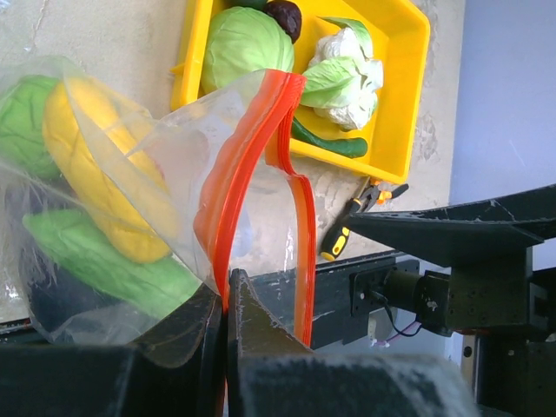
### which one closer to camera, the spot at (254, 258) or the spot at (532, 55)?
the spot at (254, 258)

### What is the distance between the spot at (40, 128) and the cauliflower near (345, 74), measured point to point (m)?
0.311 meters

### how far away is the spot at (400, 264) from the spot at (356, 121)
Measure in m.
0.327 meters

### How far is the zipper from where the picture was taken (m)?
0.109 meters

